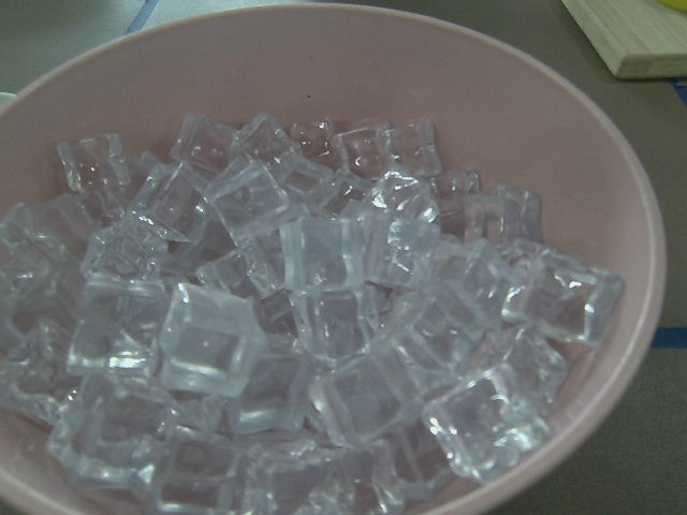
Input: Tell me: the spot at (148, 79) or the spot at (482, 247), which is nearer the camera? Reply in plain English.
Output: That would be the spot at (482, 247).
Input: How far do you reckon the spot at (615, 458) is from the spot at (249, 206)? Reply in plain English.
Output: Around 16.4cm.
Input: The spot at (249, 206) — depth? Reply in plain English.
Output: Around 18.0cm.
